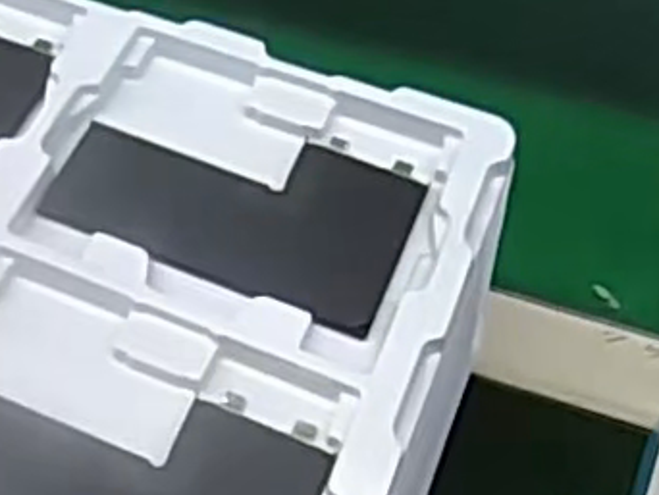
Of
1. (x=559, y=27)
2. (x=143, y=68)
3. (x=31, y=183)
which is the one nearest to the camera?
(x=31, y=183)

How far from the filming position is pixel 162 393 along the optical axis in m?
0.346

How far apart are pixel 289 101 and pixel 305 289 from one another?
0.226 ft

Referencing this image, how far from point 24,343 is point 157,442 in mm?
48

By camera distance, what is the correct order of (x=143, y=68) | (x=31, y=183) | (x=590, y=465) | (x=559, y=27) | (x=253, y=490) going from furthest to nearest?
1. (x=559, y=27)
2. (x=590, y=465)
3. (x=143, y=68)
4. (x=31, y=183)
5. (x=253, y=490)

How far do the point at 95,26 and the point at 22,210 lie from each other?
0.080 meters

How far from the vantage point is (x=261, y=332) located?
1.177 feet

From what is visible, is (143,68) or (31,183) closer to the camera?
(31,183)

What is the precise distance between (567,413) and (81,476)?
21.5 centimetres

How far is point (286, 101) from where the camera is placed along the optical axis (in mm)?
412

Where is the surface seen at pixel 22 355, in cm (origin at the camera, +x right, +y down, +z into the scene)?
(-8.7, 3.0, 34.6)

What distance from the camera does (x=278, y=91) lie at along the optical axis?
1.357 feet

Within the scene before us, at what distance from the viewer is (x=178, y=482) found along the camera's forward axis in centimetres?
33.3

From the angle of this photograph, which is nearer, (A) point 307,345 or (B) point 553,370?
(A) point 307,345

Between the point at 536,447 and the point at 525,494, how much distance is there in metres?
0.020

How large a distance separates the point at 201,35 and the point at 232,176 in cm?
5.6

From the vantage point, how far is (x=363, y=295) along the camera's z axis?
38.2 cm

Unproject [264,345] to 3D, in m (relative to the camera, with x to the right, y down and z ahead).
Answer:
(-0.019, 0.028, 0.357)

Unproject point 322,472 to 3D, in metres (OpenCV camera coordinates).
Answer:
(-0.002, 0.062, 0.341)

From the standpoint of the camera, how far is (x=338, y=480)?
0.335 m

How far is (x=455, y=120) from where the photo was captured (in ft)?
1.337

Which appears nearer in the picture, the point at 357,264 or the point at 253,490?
the point at 253,490

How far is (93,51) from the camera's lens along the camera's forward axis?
0.408 m
